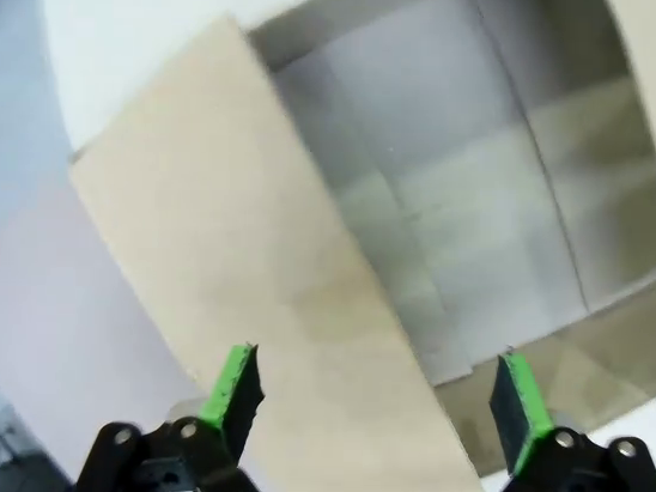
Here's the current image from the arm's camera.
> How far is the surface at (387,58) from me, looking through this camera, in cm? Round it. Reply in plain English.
The estimated depth of the surface at (387,58) from the camera is 25 cm.
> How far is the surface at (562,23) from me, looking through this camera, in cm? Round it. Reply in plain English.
The estimated depth of the surface at (562,23) from the camera is 22 cm.
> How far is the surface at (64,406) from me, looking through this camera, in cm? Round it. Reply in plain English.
The estimated depth of the surface at (64,406) from the camera is 38 cm.
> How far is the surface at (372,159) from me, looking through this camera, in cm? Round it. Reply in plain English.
The estimated depth of the surface at (372,159) from the camera is 27 cm.
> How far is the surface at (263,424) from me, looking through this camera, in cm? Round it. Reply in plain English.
The estimated depth of the surface at (263,424) from the camera is 21 cm.
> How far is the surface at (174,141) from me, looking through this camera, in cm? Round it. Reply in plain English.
The estimated depth of the surface at (174,141) from the camera is 16 cm.
